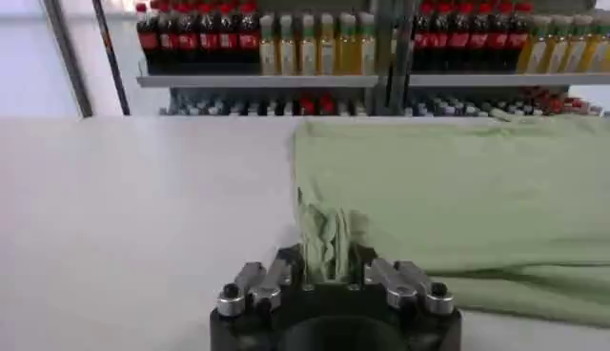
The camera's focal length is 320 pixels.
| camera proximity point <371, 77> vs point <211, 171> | Point <211, 171>. |
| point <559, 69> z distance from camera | 118.3 cm. |
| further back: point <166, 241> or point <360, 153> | Point <360, 153>. |
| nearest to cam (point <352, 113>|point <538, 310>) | Point <538, 310>. |
